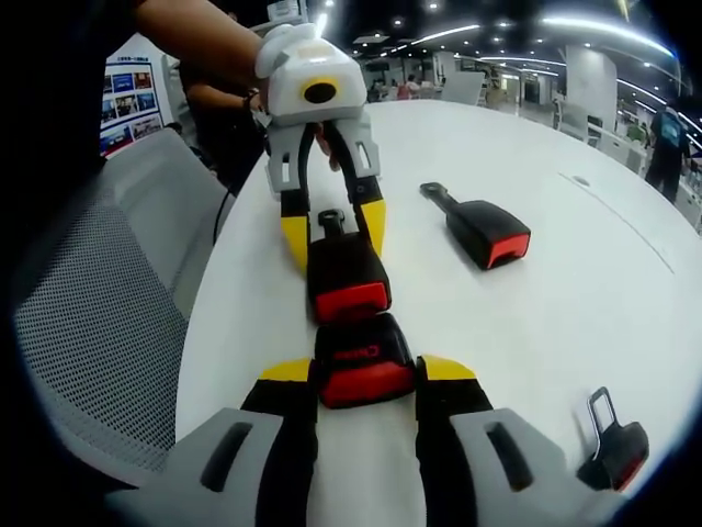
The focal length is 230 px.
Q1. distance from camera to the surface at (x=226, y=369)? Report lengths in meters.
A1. Roughly 0.140 meters.

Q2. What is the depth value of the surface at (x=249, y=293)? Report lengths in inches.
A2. Roughly 7.8 inches.

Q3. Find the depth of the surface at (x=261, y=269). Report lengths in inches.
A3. Roughly 8.7 inches.

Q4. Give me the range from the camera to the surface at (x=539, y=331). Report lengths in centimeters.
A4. Roughly 12.4 centimeters.

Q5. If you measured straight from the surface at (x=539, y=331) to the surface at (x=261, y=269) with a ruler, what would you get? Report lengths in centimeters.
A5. Roughly 25.1 centimeters.

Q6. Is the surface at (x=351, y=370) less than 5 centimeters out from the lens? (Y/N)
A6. N.

